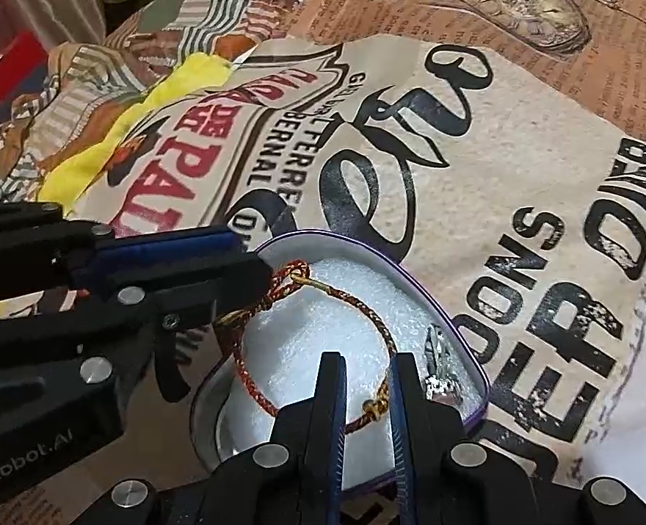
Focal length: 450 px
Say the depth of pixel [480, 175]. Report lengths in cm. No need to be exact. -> 20 cm
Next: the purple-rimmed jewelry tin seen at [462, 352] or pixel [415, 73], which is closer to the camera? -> the purple-rimmed jewelry tin seen at [462, 352]
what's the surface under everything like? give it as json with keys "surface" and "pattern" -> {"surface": "fabric", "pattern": "printed lettering on beige and brown"}
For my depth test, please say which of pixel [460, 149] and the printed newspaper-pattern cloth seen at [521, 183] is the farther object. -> pixel [460, 149]
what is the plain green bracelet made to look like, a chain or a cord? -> the bracelet isn't green, it's a red and gold braided cord.
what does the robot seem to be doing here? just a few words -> handling a bracelet at a small container
